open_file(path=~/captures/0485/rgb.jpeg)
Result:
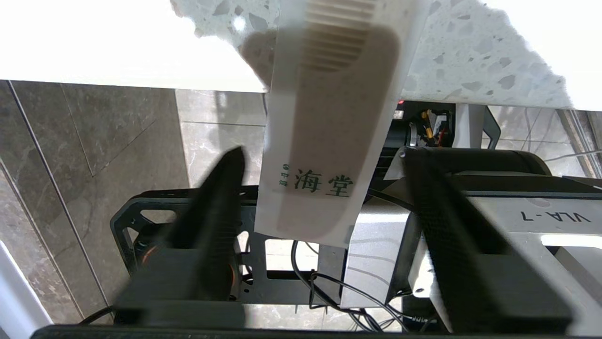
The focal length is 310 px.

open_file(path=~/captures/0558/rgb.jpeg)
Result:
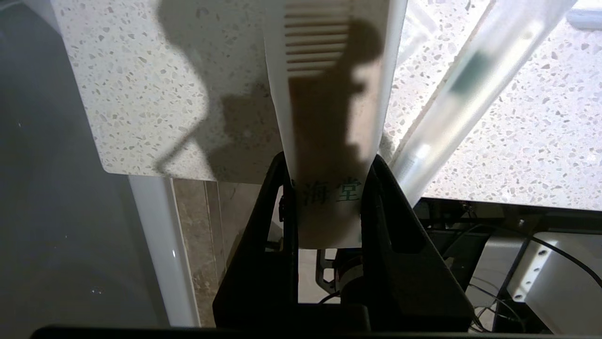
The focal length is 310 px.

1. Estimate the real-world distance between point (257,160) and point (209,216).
16.3 in
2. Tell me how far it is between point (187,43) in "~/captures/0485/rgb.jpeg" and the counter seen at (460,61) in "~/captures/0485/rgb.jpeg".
3.1 in
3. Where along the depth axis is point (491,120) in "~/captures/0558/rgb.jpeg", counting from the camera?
8.5 in
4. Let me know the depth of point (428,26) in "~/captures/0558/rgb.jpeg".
7.4 in
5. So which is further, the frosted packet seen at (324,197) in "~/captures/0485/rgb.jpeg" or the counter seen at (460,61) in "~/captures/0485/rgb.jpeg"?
the frosted packet
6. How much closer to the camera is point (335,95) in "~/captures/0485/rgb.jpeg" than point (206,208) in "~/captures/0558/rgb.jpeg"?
20.2 in
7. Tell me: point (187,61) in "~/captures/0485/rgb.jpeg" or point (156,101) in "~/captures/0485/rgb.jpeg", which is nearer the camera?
point (187,61) in "~/captures/0485/rgb.jpeg"
